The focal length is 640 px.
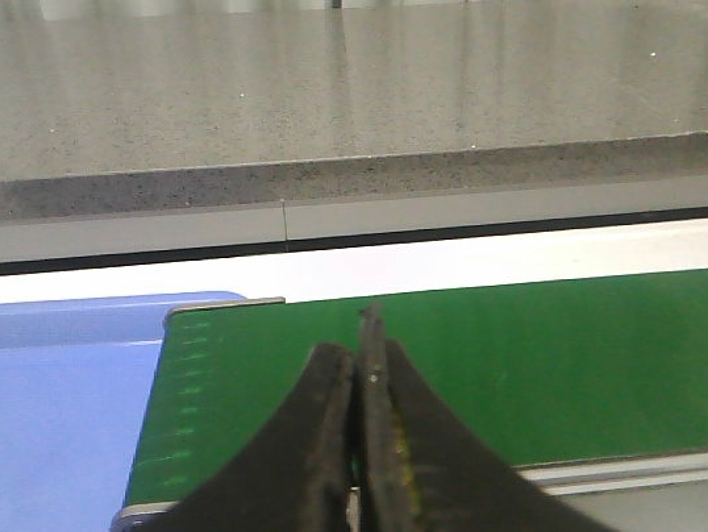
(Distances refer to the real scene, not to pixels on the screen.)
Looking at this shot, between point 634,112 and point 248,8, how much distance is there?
2.176 ft

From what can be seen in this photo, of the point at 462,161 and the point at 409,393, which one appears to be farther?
the point at 462,161

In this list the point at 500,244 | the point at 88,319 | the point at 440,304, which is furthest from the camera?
the point at 500,244

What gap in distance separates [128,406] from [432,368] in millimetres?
215

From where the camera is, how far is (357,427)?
9.8 centimetres

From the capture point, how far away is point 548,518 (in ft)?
0.20

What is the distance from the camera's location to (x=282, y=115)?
65.9 centimetres

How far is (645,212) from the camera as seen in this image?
629mm

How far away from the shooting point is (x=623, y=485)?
0.33m

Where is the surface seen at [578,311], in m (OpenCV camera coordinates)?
(0.145, 0.029, 0.421)

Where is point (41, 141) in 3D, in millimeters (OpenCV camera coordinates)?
(-298, -119, 615)

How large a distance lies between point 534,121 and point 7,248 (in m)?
0.50

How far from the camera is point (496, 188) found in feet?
1.96

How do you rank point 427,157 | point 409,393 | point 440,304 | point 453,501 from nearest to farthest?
point 453,501
point 409,393
point 440,304
point 427,157

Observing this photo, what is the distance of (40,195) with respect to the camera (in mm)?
557

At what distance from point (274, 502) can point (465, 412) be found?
29.6 cm

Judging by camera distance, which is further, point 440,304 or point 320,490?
point 440,304

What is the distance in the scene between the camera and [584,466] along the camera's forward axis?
0.32 meters

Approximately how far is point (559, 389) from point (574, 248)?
0.868 ft

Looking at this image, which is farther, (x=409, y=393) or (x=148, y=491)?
(x=148, y=491)

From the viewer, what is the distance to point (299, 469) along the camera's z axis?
0.233ft

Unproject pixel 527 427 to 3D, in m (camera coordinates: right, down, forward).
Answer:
(0.090, 0.084, 0.343)

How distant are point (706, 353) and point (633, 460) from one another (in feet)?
0.33
